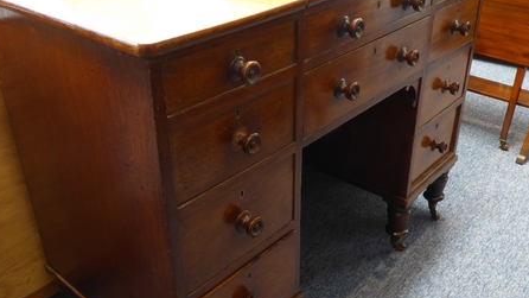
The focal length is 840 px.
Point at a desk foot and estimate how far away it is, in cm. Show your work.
Location: (435, 194)
Endpoints: (431, 216), (441, 175)
Apparent size = √((441 - 431)² + (216 - 175)²) = 42 px
Physical size ≈ 12.6 cm
Depth = focal length × physical size / apparent size = 840 × 12.6 / 42 = 252.0 cm
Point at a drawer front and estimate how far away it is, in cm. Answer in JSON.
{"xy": [235, 297], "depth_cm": 170.7}
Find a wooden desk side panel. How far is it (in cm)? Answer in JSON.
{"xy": [95, 177], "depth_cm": 162.1}
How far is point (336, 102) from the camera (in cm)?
179.0
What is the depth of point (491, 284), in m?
2.233
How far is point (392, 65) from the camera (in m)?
1.926
